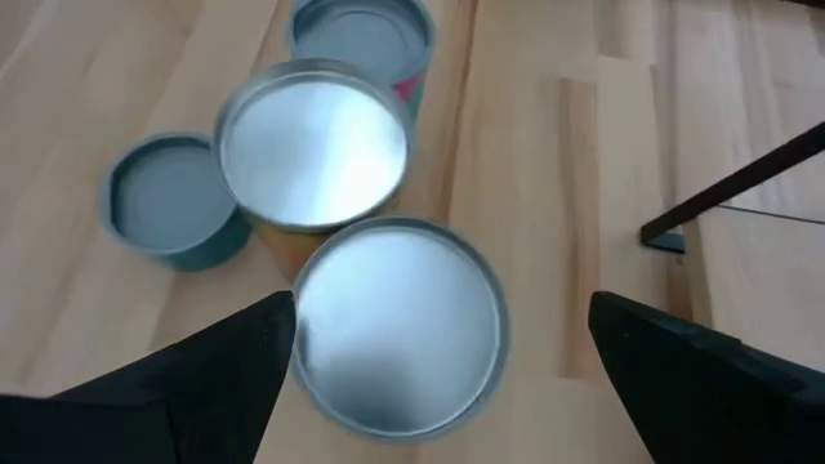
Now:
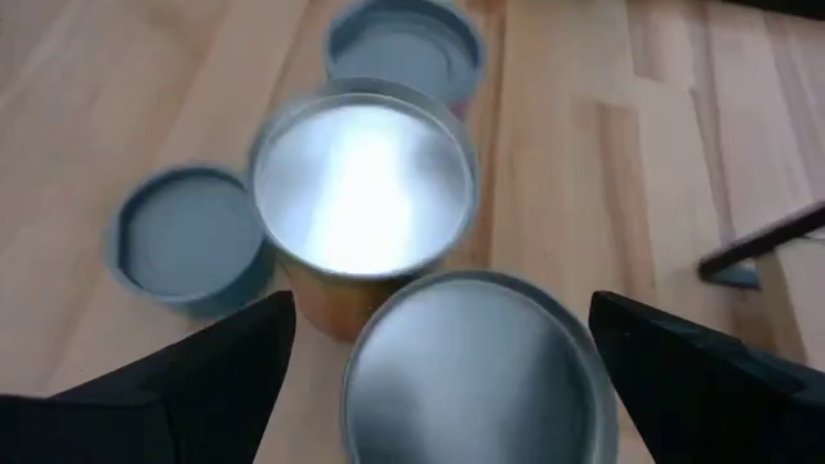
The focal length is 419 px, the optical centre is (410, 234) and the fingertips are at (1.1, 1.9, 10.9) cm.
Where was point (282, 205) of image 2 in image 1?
[246, 171]
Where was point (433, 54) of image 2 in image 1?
[391, 32]
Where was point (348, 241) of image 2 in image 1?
[302, 200]
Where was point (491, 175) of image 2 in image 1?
[455, 145]
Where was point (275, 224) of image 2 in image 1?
[238, 187]
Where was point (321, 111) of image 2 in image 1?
[280, 87]
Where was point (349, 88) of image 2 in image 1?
[304, 67]
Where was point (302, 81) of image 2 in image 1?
[275, 58]
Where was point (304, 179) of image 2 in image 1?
[265, 148]
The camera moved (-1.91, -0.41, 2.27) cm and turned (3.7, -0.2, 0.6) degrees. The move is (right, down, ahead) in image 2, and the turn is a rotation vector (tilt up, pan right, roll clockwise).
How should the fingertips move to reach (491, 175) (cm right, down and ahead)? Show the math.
Same point in image 1: (455, 145)
Lens distortion: small
Corrected for the turn = (455, 145) rotated by (-3.7, 0.2, -0.6) degrees = (455, 172)
Parallax in x = 455 - 491 = -36 px
Pixels from centre = 455 - 410 = 45 px
Depth = (focal length * move right - pixels from centre * move ahead) / parallax = (419 * (-1.91) - 45 * 2.27) / (-36) = (-800.29 - 102.15) / (-36) = -902.44 / (-36) = 25.1 cm
Right of the camera = (x - centre x) * depth / focal length = (491 - 410) * 25.1 / 419 = 4.9 cm
Down from the camera = (y - centre y) * depth / focal length = (175 - 234) * 25.1 / 419 = -3.5 cm
Offset = (right, down, depth) - fingertips = (4.9, -3.5, 25.1) - (1.1, 1.9, 10.9) = (3.8, -5.4, 14.2) cm
Is that point where the fingertips would close? no
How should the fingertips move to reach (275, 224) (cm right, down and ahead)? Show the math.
Same point in image 1: (238, 187)
Lens distortion: small
Corrected for the turn = (238, 187) rotated by (-3.7, 0.2, -0.6) degrees = (240, 216)
Parallax in x = 240 - 275 = -35 px
Pixels from centre = 240 - 410 = -170 px
Depth = (focal length * move right - pixels from centre * move ahead) / parallax = (419 * (-1.91) - (-170) * 2.27) / (-35) = (-800.29 - (-385.9)) / (-35) = -414.39 / (-35) = 11.8 cm
Right of the camera = (x - centre x) * depth / focal length = (275 - 410) * 11.8 / 419 = -3.8 cm
Down from the camera = (y - centre y) * depth / focal length = (224 - 234) * 11.8 / 419 = -0.3 cm
Offset = (right, down, depth) - fingertips = (-3.8, -0.3, 11.8) - (1.1, 1.9, 10.9) = (-4.9, -2.2, 0.9) cm
Is that point where the fingertips would close? no
